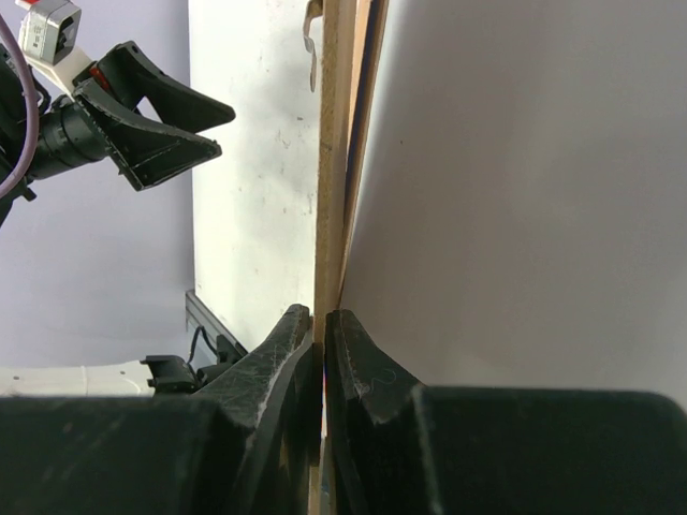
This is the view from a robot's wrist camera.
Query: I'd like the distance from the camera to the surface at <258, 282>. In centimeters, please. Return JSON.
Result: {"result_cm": 64.7}
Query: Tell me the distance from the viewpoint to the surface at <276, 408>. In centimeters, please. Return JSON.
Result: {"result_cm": 7.1}
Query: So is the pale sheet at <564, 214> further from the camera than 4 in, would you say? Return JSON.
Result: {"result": true}
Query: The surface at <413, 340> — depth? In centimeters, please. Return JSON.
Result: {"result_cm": 38.7}
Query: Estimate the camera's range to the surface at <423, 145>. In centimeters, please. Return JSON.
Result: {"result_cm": 35.4}
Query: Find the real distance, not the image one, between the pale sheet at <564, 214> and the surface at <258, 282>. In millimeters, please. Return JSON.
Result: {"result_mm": 455}
